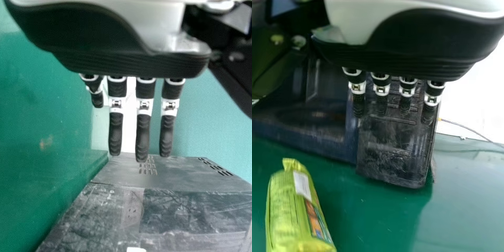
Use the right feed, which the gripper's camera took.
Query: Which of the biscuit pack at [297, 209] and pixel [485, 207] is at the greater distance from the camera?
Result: Pixel [485, 207] is the farther one.
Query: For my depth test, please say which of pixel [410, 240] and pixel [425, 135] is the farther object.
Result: Pixel [425, 135] sits farther back.
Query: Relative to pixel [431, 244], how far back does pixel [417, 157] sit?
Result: It's 2.4 inches farther away.
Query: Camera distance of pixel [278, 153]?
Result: Close to 12.1 inches.
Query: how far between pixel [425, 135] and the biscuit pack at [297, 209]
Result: Just about 6.2 inches.
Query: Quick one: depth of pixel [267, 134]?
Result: The depth is 13.1 inches.
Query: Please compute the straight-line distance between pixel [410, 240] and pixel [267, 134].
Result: roughly 12.1 inches
